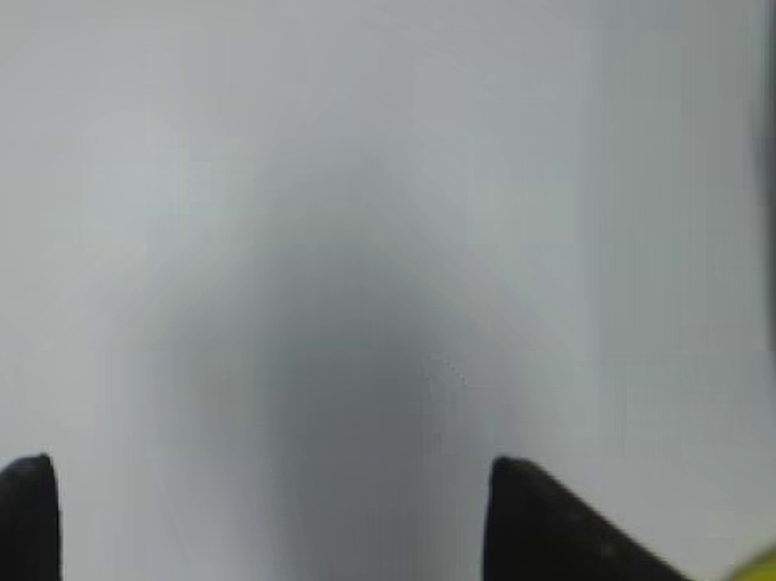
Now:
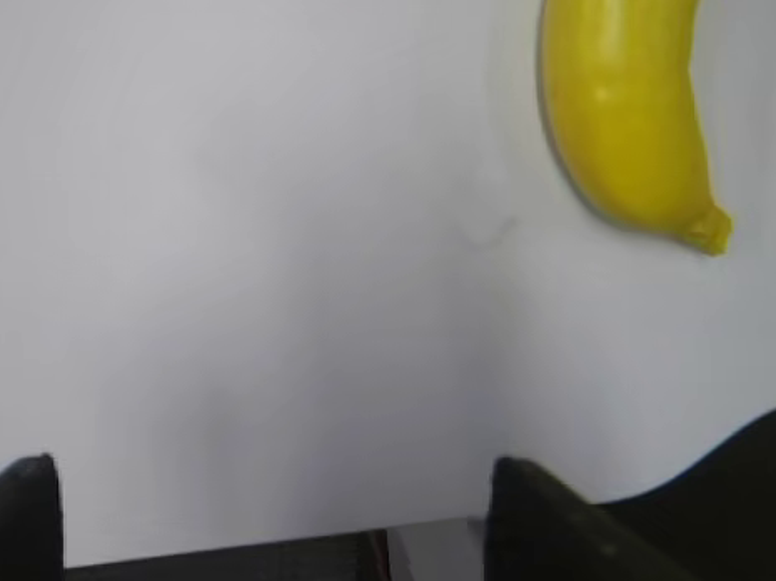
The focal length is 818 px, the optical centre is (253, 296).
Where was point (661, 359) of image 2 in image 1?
out of view
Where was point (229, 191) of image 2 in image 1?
out of view
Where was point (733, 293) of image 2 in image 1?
out of view
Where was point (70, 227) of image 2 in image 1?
out of view
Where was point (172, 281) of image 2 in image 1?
out of view
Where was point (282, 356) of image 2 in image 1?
out of view
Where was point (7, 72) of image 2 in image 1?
out of view
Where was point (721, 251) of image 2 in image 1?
out of view
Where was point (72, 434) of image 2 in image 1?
out of view
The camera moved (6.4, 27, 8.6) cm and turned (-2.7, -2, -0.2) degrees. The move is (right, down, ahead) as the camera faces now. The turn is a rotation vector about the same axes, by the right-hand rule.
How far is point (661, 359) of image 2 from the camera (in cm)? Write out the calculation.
Match in image 1: out of view, so can't triangulate
Depth by eye: about 23.1 cm
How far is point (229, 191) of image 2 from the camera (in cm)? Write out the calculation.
Match in image 1: out of view, so can't triangulate
Depth by eye: about 23.1 cm
